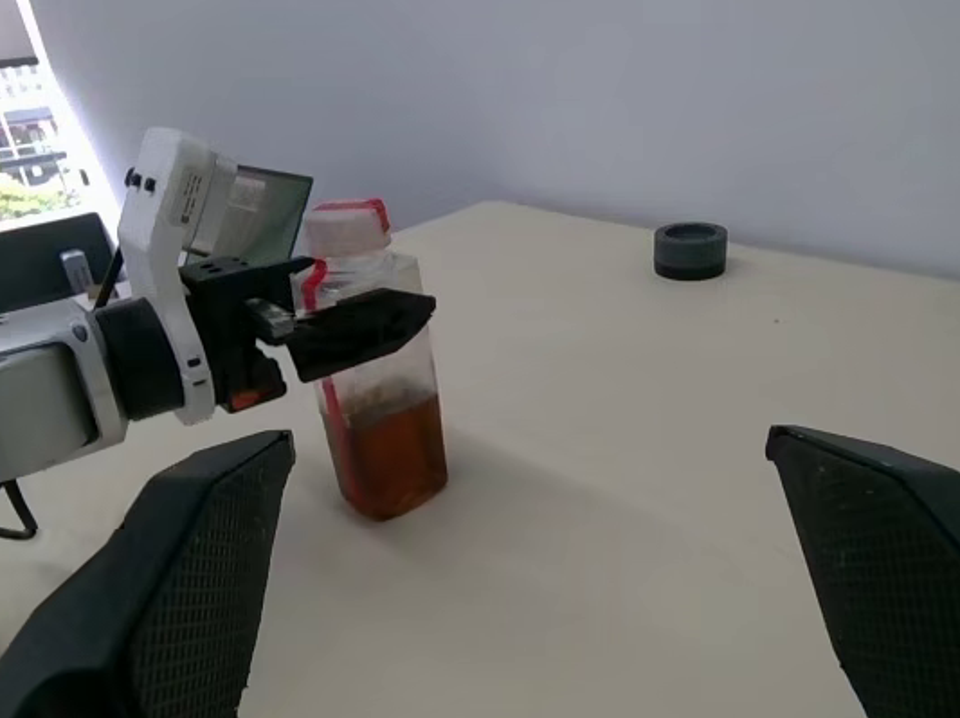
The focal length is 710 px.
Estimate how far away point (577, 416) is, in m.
0.432
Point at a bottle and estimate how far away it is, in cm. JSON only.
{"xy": [380, 411], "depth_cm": 34.2}
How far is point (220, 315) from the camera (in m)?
0.297
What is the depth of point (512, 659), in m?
0.284
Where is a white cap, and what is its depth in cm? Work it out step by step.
Location: (344, 227)
Edge pixels: (307, 232), (388, 223)
Size in pixels = √((388 - 307)² + (232 - 223)²) = 81 px
Actual size ≈ 3.5 cm
Depth = focal length · actual size / size in pixels = 710 · 3.5 / 81 = 30.7 cm
